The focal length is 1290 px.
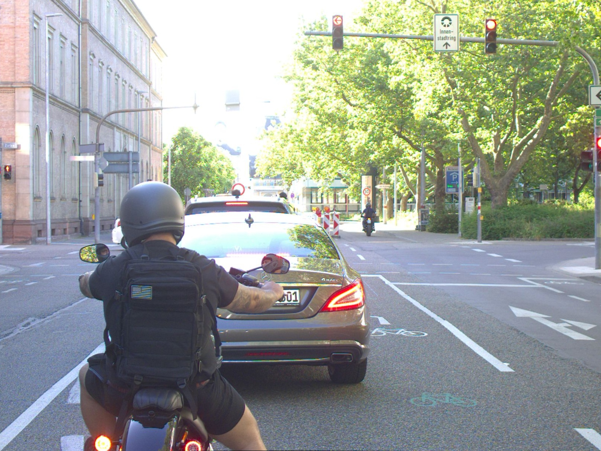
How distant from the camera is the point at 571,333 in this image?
15647mm

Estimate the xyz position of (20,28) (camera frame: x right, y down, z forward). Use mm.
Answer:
(-10509, -7340, 48173)

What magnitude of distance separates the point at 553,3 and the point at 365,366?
44.2m

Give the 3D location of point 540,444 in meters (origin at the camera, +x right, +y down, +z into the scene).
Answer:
(1.54, 1.39, 8.30)

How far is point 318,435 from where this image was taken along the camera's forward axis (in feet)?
28.2

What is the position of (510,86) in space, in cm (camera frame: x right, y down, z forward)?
(846, -555, 5190)

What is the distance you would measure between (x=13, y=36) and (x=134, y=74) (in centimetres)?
2704

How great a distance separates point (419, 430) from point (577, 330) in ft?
25.2

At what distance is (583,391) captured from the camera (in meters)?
10.8

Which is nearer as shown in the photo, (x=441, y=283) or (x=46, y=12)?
(x=441, y=283)

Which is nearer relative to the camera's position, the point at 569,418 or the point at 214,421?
the point at 214,421

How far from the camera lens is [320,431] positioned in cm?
867

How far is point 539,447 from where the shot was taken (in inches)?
325

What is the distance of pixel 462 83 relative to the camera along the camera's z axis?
5515 cm

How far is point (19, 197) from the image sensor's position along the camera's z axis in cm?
4828

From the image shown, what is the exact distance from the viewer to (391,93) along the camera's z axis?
70543 mm

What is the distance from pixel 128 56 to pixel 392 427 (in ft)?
212

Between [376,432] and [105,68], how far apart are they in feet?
185

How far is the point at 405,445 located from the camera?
26.8 feet

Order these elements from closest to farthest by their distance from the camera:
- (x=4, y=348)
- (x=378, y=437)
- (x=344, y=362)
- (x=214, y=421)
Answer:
(x=214, y=421) < (x=378, y=437) < (x=344, y=362) < (x=4, y=348)

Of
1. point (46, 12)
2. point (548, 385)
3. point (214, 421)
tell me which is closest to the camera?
point (214, 421)

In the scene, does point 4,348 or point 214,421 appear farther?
point 4,348

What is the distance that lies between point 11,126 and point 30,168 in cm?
172
